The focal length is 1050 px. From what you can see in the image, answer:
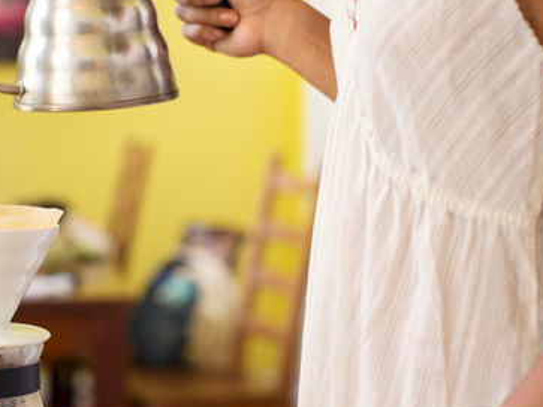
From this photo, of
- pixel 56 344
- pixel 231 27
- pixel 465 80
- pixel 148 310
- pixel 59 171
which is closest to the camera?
pixel 465 80

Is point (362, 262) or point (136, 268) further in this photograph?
point (136, 268)

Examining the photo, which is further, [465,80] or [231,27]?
[231,27]

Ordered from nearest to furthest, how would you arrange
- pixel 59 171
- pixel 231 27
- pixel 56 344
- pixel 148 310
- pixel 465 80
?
pixel 465 80, pixel 231 27, pixel 56 344, pixel 148 310, pixel 59 171

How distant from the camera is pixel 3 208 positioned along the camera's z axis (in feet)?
2.81

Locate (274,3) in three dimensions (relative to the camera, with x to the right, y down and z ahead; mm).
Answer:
(3, -189, 1002)

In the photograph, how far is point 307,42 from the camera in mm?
999

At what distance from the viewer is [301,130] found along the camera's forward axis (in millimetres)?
4636

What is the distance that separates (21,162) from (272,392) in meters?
2.05

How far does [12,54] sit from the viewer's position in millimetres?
4390

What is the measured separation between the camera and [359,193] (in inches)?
32.0

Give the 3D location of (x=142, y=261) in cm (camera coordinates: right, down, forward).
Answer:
(-57, 25, 461)

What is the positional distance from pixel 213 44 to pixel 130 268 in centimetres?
360

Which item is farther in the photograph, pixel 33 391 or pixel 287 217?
pixel 287 217

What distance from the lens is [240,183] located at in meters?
4.65

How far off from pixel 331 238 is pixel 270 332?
202 centimetres

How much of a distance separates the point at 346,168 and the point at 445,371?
0.17m

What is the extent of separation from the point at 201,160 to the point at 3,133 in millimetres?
853

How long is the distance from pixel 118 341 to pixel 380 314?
1.65 metres

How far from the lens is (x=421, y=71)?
75 centimetres

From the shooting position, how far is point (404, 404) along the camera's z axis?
2.58 ft

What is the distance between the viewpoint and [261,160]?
4679 mm

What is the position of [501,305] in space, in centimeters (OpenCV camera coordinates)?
(17, 7, 76)
